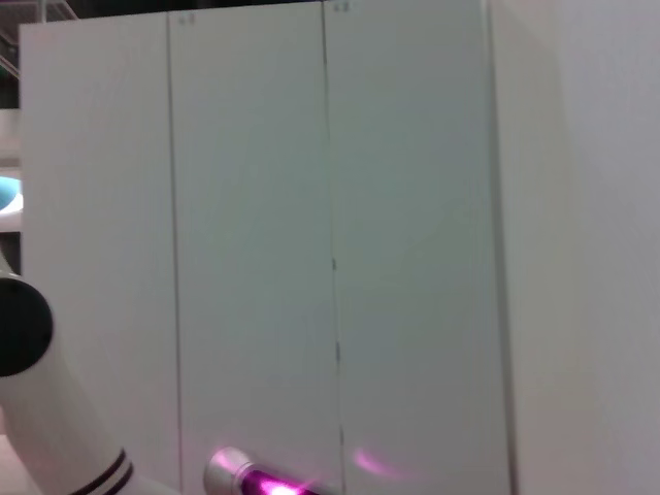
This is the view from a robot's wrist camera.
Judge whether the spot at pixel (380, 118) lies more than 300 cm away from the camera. No.
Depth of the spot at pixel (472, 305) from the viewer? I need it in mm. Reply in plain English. The camera sees the spot at pixel (472, 305) at a depth of 1359 mm.
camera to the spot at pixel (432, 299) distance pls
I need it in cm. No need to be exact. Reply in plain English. The z-distance from the camera to the spot at pixel (432, 299) is 136 cm.
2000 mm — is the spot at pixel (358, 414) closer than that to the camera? Yes.
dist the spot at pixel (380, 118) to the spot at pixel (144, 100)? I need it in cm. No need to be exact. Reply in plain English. Measured in 3D, the distance from the spot at pixel (380, 118) to the spot at pixel (144, 100) is 53 cm.
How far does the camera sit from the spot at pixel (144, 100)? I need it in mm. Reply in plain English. The z-distance from the camera to the spot at pixel (144, 100) is 1403 mm.
